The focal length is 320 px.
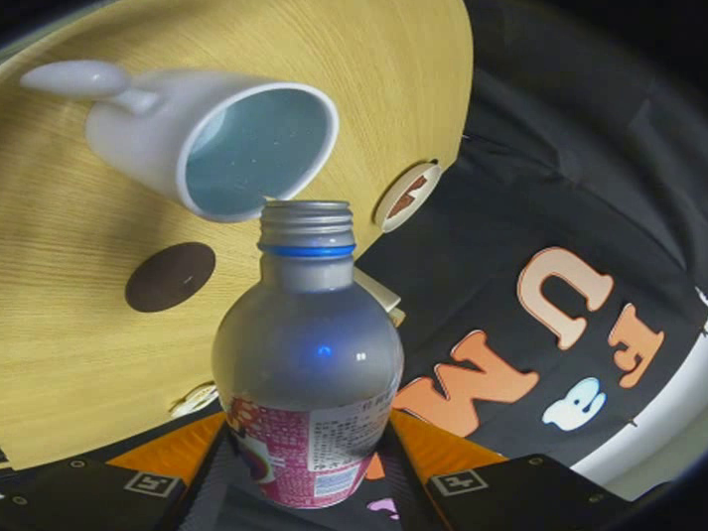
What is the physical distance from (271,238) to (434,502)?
0.100 m

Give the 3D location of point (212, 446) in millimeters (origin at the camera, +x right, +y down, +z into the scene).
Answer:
(-51, 79, 93)

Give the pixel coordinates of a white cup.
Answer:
(211, 137)

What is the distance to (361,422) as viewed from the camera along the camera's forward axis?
0.313 ft

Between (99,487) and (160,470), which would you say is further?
(160,470)

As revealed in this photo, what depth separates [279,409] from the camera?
0.280 ft

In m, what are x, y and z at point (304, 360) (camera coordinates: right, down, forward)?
(-0.014, 0.031, 0.086)

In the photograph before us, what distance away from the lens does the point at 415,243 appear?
80.3 cm

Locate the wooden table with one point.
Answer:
[32, 325]

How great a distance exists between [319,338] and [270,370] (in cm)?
1.8

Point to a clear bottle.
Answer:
(307, 345)

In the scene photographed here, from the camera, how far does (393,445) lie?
0.109 meters

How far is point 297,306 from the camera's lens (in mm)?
93

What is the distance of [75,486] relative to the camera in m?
0.038

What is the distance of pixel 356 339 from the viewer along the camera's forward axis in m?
0.094

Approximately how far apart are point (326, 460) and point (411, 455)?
3.2 centimetres

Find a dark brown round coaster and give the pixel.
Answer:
[169, 278]

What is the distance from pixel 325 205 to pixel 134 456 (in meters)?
0.120

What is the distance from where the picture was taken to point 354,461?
0.343 ft

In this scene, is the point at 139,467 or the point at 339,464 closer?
the point at 139,467
